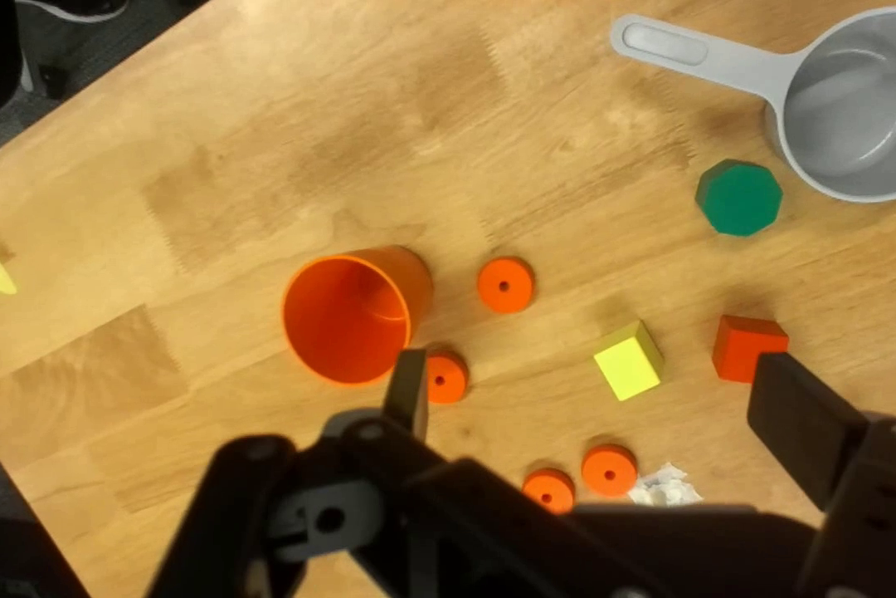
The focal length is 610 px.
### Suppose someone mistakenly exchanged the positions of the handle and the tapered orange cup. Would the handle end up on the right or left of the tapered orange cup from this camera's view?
Left

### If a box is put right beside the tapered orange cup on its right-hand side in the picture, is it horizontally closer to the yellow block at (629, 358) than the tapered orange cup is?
Yes

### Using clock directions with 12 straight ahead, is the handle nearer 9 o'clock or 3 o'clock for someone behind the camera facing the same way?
3 o'clock

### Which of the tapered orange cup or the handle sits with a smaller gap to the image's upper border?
The handle

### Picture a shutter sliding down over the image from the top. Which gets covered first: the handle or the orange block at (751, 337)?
The handle

